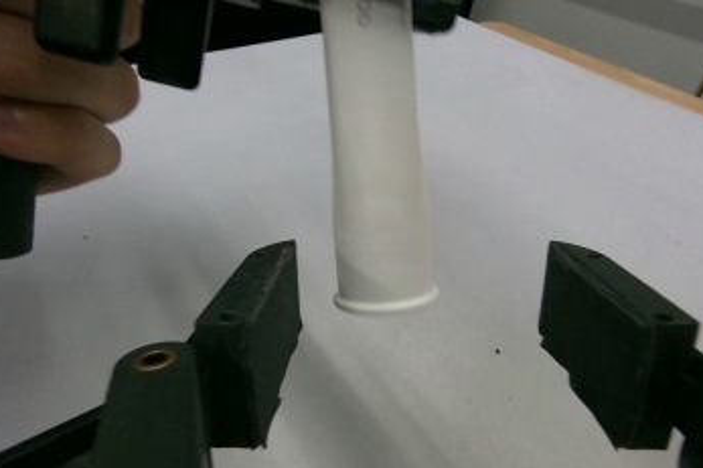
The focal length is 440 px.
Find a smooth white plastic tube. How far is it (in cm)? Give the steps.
Location: (383, 252)
Endpoints: (334, 158), (421, 153)
Size in the image = sqrt((421 - 334)^2 + (158 - 153)^2) = 87 px
Actual size ≈ 2.0 cm
Distance = focal length * actual size / size in the image = 440 * 2.0 / 87 = 10.1 cm
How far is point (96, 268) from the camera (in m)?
0.203
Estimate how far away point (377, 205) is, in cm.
10.1
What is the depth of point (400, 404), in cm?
16.1
